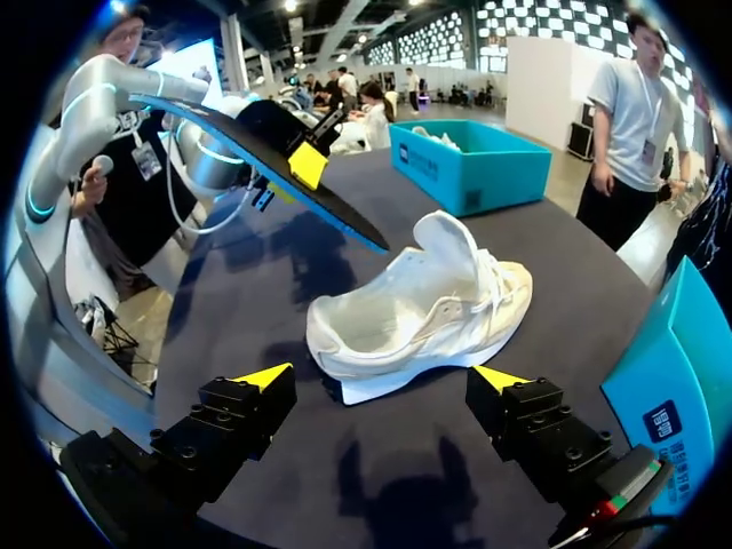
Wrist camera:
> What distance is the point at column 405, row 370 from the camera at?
Its depth is about 23.4 centimetres.
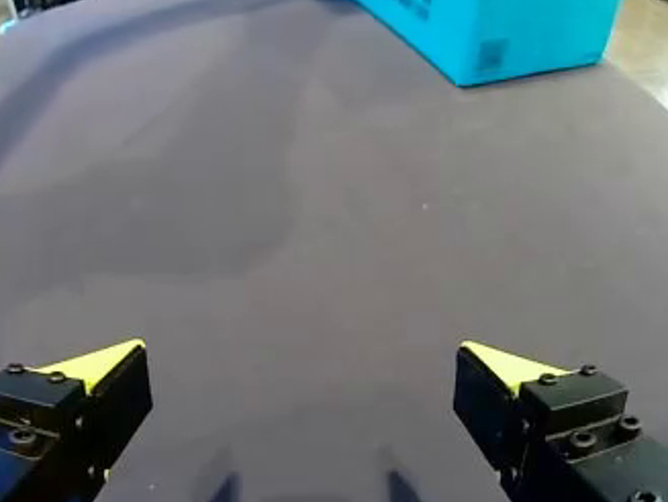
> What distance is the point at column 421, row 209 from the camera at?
Its depth is about 34.6 centimetres.
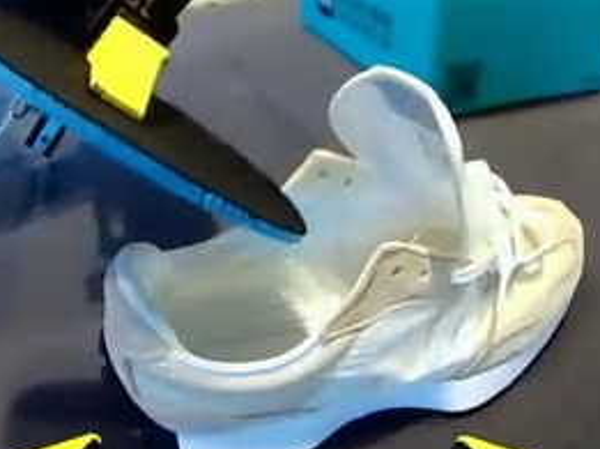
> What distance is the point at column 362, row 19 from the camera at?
Its depth is about 53.8 centimetres.
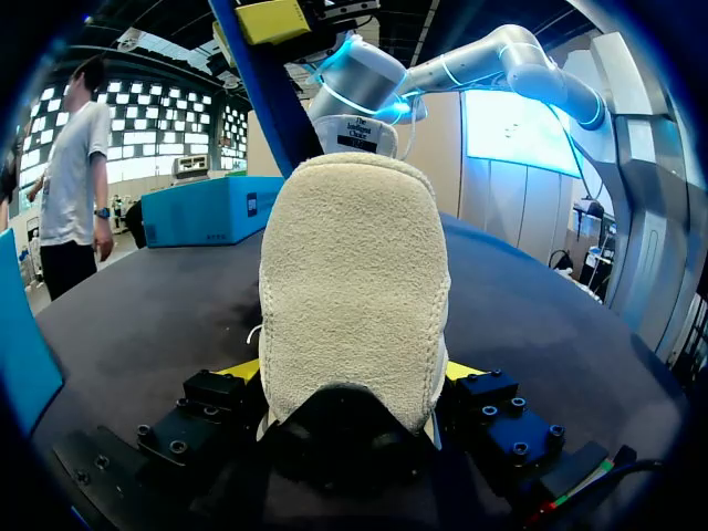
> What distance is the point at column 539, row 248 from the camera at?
Its depth is about 200.8 centimetres.
